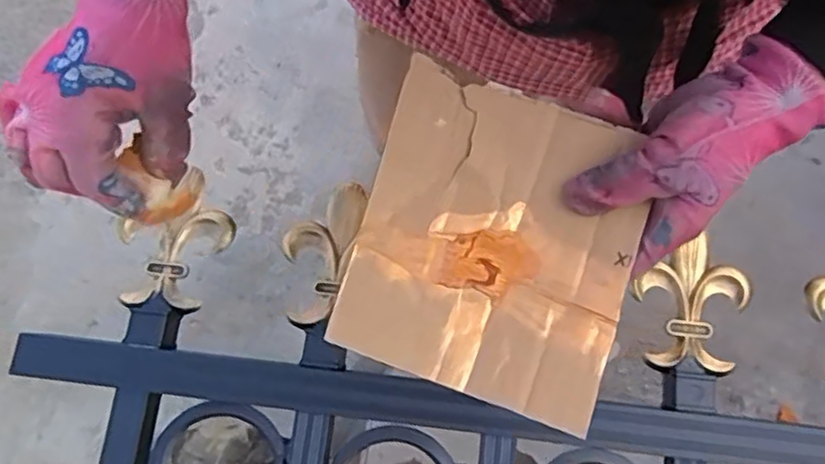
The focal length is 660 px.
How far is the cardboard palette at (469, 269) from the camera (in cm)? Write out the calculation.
Edge pixels: (546, 103), (457, 392)
Actual size ~ 15.5 cm
Apparent size = sqrt((546 - 457)**2 + (392 - 103)**2) = 302 px
Depth = focal length * actual size / apparent size = 660 * 15.5 / 302 = 33.9 cm
